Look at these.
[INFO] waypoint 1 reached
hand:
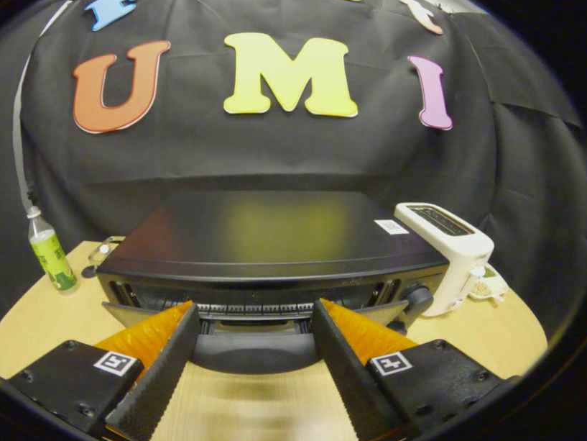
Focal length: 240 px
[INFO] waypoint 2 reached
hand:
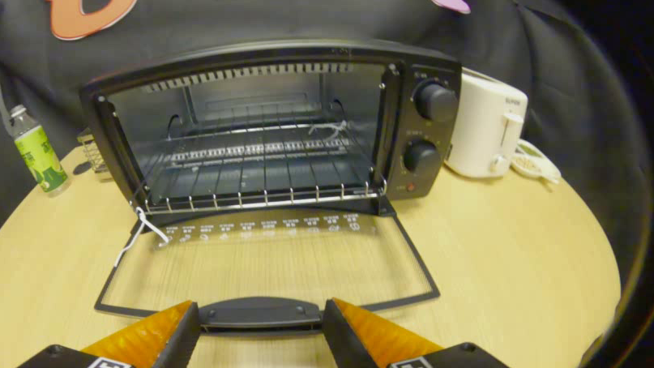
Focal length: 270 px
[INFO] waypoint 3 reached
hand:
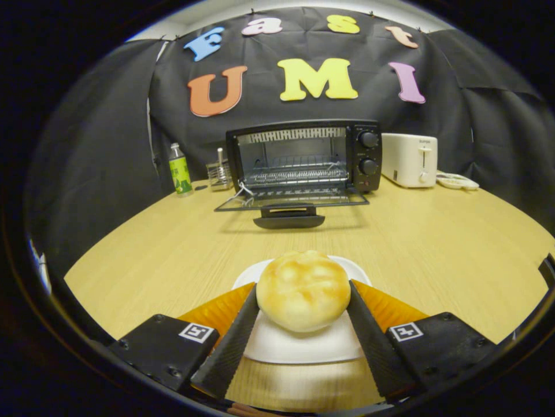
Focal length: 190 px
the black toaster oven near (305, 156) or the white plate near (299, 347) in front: the white plate
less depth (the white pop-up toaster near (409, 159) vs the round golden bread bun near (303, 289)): the round golden bread bun
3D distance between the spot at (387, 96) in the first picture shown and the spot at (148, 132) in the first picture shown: 25.4 inches
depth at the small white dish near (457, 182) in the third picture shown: 15.1 inches
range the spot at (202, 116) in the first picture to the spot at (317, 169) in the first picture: 12.2 inches
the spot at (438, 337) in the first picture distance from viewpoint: 11.5 inches
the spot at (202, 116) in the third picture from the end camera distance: 18.4 inches
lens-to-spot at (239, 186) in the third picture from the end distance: 20.8 inches
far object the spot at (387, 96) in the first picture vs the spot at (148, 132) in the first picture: the spot at (387, 96) in the first picture
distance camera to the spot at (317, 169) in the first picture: 21.8 inches
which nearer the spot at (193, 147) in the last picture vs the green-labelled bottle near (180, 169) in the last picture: the green-labelled bottle near (180, 169) in the last picture
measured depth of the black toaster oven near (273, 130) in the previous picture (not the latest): 14.1 inches
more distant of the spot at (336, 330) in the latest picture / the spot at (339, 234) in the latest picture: the spot at (339, 234) in the latest picture
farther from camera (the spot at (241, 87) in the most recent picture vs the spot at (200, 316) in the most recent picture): the spot at (241, 87) in the most recent picture
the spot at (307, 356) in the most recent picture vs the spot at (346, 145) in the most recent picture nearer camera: the spot at (307, 356) in the most recent picture
